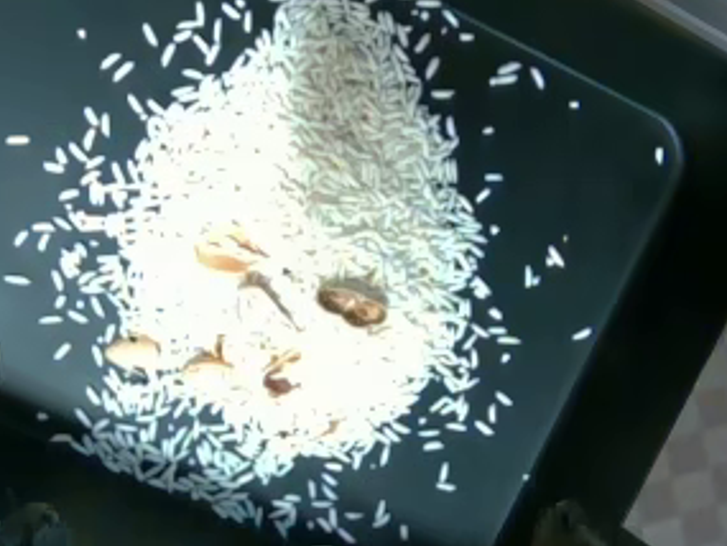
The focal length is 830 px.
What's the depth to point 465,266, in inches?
9.9 inches.

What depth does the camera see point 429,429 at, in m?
0.259 meters.

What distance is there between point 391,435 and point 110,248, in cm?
10.1 centimeters.

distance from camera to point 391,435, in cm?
25.6 centimeters.

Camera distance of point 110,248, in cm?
23.7 centimeters.

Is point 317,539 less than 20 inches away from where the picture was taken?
Yes.

